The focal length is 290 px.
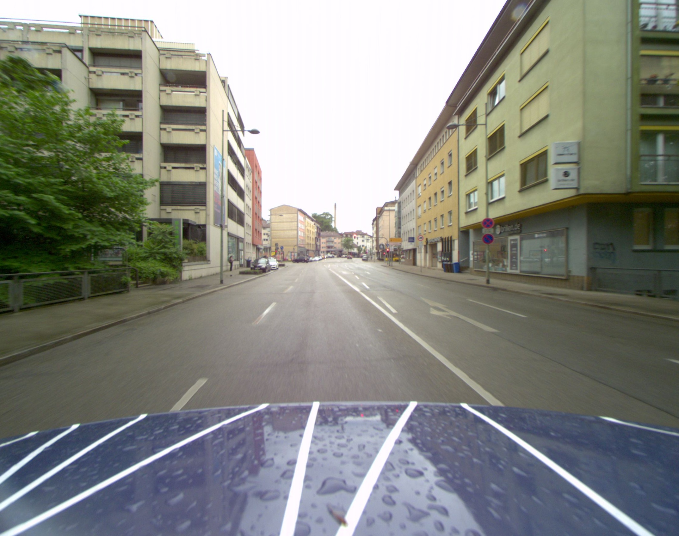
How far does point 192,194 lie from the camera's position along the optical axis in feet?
72.4

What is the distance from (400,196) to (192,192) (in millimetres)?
44262

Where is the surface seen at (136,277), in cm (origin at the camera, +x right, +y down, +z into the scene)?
(-1033, 46, 1374)

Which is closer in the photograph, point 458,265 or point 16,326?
point 16,326

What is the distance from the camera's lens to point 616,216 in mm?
12790

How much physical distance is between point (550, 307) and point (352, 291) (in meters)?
7.24

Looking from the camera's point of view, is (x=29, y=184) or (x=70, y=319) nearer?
(x=70, y=319)

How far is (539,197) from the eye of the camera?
14.0 m

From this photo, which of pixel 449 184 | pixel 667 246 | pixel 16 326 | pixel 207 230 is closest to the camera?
pixel 16 326

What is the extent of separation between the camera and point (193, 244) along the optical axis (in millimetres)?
18393

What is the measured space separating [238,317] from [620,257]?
50.1 feet

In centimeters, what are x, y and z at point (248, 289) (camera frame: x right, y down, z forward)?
(-489, 112, 1492)

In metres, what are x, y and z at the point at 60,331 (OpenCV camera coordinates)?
(-6.13, 1.39, 5.86)

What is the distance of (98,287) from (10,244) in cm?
303

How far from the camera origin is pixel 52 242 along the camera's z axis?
32.3ft

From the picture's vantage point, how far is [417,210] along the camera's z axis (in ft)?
143

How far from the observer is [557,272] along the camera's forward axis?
14446 mm

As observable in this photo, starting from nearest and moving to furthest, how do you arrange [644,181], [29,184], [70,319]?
[70,319] < [29,184] < [644,181]

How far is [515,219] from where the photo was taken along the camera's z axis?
17097mm

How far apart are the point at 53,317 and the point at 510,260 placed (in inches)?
831

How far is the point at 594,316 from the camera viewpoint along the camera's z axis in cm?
869

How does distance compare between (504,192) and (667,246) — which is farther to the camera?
(504,192)

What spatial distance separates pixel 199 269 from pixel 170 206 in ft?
21.3
